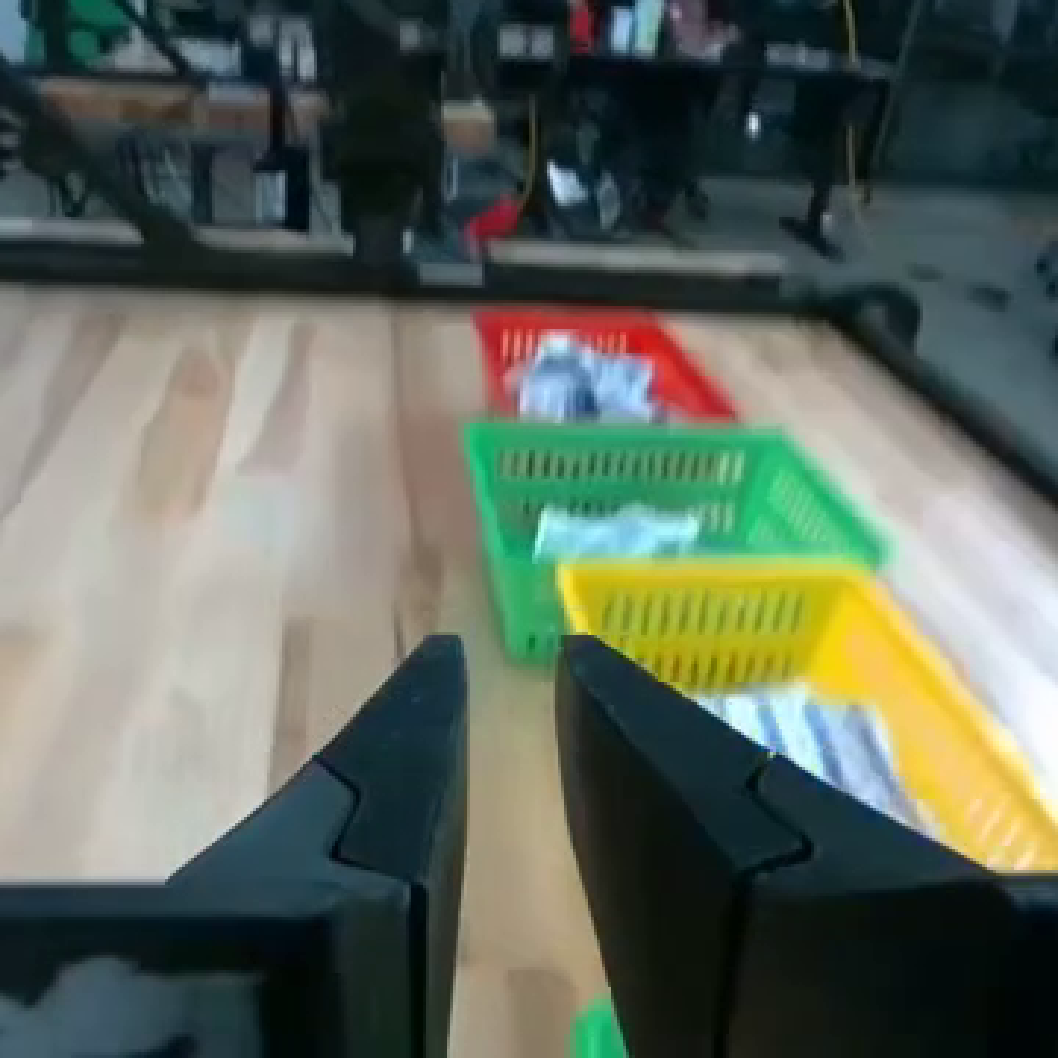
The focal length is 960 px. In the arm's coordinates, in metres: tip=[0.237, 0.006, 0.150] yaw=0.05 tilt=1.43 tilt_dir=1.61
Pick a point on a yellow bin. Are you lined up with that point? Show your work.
Yellow bin: at (730, 627)
Spot straight below the gripper: below the image
Error right in the image: about 0.099 m
Error up in the image: about 0.199 m
Image right, in the arm's axes = (cos(yaw), sin(yaw)) = (cos(0.05), sin(0.05)) = (0.999, 0.050)
Image up, in the arm's axes = (-sin(yaw), cos(yaw)) = (-0.050, 0.999)
Move = error right * image right + error up * image up = 0.099 * (0.999, 0.050) + 0.199 * (-0.050, 0.999) = (0.089, 0.204) m
New position = tip + move = (0.237, 0.006) + (0.089, 0.204) = (0.326, 0.210) m
Length of the move = sqrt(0.089^2 + 0.204^2) = 0.223 m
Lined up (within 0.02 m)? 0.223 >= 0.02, so no
